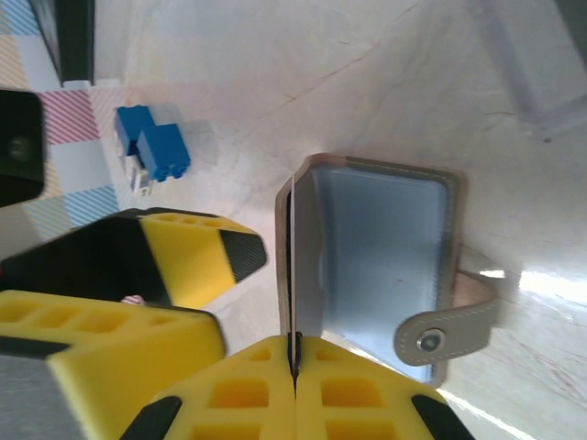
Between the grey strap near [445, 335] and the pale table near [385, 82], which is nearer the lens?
grey strap

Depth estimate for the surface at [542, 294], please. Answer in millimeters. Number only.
122

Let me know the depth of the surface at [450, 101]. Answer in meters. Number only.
0.128

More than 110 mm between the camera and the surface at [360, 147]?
yes

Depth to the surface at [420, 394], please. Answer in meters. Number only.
0.062

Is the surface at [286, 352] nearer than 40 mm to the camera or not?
no

